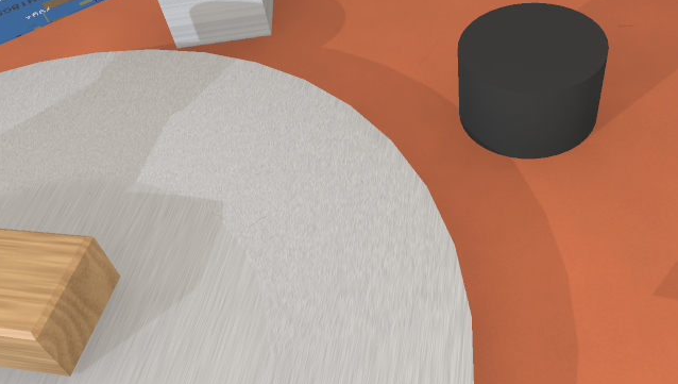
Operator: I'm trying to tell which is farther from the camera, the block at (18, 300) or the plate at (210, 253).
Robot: the plate
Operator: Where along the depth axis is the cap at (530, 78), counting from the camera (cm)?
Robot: 20.4 cm
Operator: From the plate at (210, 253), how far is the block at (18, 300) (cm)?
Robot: 5.4 cm
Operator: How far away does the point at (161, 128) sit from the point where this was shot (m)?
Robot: 0.242 m
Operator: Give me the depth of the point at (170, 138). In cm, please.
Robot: 23.9 cm
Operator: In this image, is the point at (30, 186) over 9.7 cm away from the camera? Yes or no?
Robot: yes
